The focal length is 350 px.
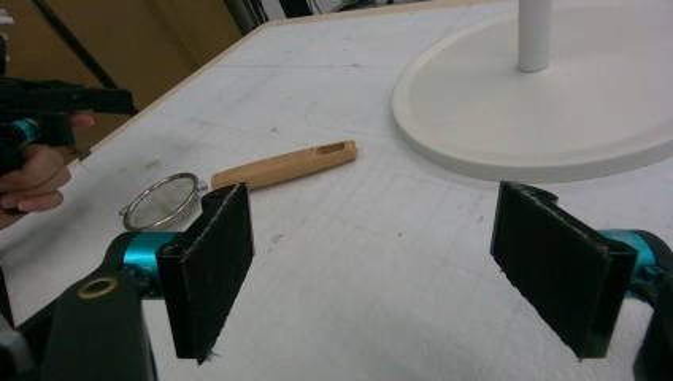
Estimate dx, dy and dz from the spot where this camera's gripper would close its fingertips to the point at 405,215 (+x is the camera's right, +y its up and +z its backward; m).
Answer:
(0.033, -0.009, -0.095)

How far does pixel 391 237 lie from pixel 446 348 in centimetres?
6.8

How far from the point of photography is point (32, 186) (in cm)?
30.3

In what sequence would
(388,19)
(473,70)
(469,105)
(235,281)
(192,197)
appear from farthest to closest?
(388,19) → (192,197) → (473,70) → (469,105) → (235,281)

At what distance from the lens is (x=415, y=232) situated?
0.196 metres

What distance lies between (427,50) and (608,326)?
299 mm

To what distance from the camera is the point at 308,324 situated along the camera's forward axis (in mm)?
180

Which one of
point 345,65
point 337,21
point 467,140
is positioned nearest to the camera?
point 467,140

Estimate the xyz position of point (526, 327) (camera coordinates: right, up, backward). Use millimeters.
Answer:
(79, -57, -142)

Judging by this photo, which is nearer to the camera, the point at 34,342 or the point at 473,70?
the point at 34,342

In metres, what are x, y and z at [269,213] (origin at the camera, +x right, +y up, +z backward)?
(-0.049, -0.017, -0.255)

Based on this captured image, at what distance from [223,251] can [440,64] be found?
0.886 ft

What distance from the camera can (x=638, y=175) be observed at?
17.2 cm

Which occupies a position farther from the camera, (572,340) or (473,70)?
(473,70)

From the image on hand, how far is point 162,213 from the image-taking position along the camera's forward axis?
1.014 ft

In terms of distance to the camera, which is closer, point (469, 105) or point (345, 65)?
point (469, 105)

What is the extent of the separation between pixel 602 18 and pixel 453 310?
10.06 inches

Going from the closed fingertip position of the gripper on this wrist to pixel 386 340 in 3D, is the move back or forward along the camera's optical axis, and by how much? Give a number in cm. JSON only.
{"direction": "forward", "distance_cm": 4.7}

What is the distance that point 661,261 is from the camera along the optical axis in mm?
67

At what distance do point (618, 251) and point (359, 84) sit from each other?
0.307 m

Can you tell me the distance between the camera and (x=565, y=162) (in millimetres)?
180

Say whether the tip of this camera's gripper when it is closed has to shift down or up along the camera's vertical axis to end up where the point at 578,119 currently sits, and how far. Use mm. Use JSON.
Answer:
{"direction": "up", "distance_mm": 47}

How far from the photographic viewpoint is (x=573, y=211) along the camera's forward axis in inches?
6.70

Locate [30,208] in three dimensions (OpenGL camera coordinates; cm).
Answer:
(-27.4, -1.7, -30.8)

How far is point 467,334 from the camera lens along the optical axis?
0.488 feet

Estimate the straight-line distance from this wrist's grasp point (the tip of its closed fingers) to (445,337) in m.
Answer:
0.080

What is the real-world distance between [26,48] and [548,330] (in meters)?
1.970
